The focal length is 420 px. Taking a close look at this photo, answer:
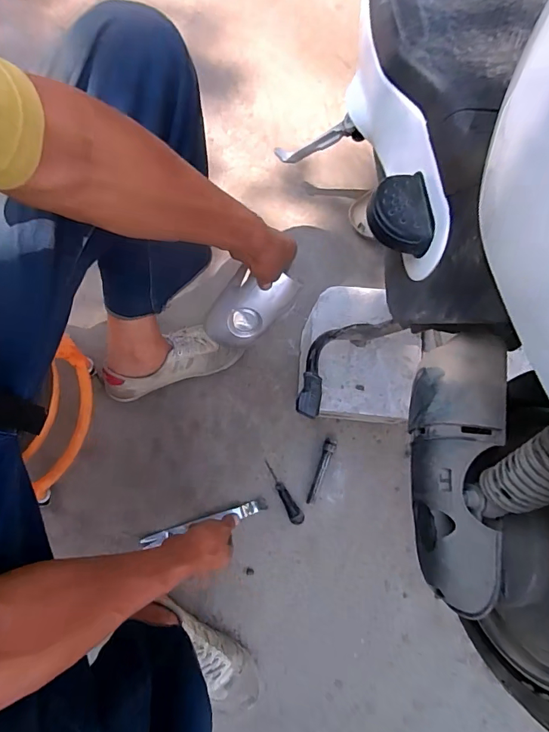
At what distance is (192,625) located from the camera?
24.85 inches

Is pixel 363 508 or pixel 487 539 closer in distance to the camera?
pixel 487 539

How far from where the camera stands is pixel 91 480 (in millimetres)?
702

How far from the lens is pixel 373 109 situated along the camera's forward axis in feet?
2.271

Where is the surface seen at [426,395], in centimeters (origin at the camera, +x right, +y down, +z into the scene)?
(14.6, 3.4, 44.6)

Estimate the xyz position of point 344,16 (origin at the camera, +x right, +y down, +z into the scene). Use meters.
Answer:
(0.145, -0.811, 1.061)

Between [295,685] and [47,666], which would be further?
[295,685]

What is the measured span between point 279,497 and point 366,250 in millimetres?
531

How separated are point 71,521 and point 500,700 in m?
0.780

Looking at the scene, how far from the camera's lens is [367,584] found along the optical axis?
75.1 centimetres

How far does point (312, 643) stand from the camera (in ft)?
2.306

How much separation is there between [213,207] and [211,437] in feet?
1.484

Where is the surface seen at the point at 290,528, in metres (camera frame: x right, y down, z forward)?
(0.021, 0.300, 0.747)

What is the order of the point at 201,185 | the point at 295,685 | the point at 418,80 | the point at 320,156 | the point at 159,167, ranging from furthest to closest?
the point at 320,156 > the point at 295,685 > the point at 418,80 > the point at 201,185 > the point at 159,167

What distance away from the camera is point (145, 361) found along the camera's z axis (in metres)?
0.666

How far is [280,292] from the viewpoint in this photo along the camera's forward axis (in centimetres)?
65.7

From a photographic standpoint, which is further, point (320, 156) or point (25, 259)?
point (320, 156)

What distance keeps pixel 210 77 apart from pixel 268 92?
13.7 cm

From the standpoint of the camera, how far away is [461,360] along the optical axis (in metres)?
0.450

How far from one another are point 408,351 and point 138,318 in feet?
1.541

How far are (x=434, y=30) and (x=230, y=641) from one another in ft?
3.059

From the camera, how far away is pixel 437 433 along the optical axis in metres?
0.424

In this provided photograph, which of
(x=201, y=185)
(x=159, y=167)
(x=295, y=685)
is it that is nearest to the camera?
(x=159, y=167)
